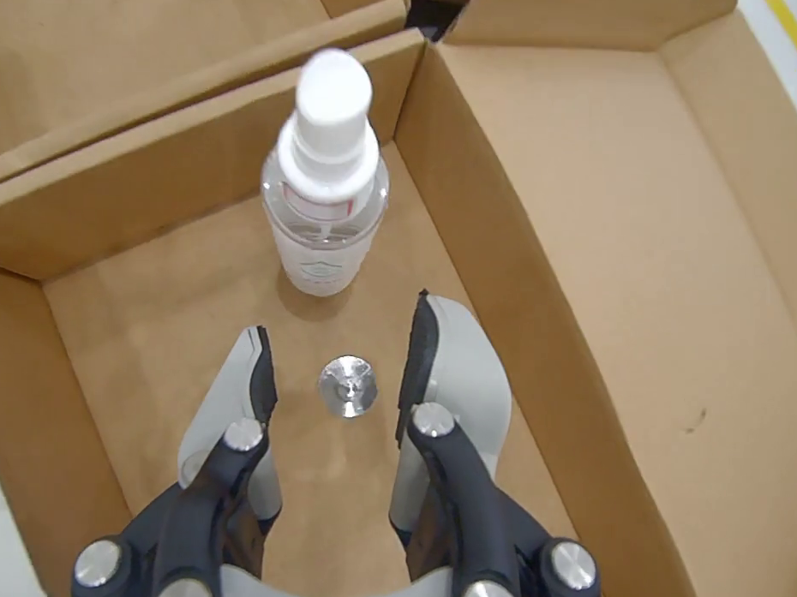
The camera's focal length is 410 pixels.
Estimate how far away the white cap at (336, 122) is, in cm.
9.4
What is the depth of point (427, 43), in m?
0.163
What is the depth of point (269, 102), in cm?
16.0
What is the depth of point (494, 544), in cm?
6.5
